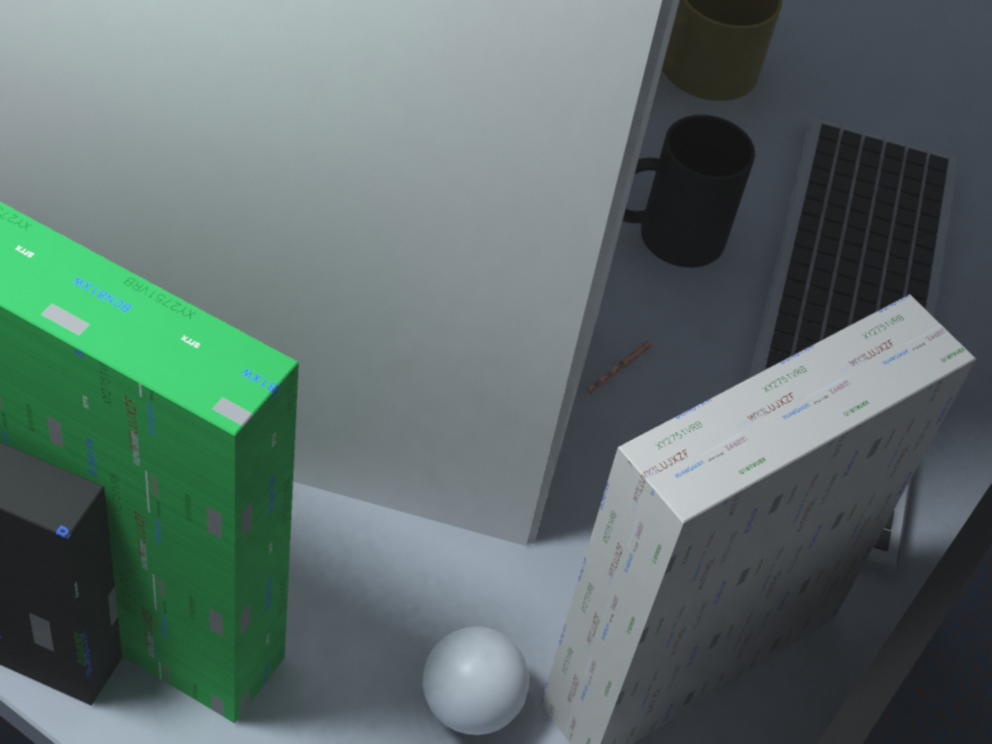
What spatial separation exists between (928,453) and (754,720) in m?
0.274

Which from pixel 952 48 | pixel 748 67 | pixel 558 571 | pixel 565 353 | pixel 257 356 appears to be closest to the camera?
pixel 257 356

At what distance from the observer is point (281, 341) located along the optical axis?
3.490 feet

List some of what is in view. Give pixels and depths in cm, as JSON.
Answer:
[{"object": "ball", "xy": [476, 680], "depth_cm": 103.0}, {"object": "box", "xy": [746, 522], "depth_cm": 90.6}]

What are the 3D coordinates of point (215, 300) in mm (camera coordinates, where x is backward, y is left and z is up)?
(-1049, 173, 44)

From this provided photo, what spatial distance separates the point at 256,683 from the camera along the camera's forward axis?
1.062 metres

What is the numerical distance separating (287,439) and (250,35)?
0.211m

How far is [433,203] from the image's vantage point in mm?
938

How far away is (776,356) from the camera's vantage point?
128.1cm

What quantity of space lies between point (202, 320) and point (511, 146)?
184 millimetres

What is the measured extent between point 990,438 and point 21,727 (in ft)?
2.377

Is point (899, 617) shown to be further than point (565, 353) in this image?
Yes

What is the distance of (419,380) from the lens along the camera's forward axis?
1.059 meters

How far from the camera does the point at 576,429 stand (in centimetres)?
123.7

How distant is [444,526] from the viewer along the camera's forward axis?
117.1 cm

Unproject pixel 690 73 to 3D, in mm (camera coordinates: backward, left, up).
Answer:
(-1464, -167, 258)

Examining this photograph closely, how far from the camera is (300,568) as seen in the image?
1.137 meters

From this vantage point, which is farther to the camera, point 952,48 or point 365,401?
point 952,48
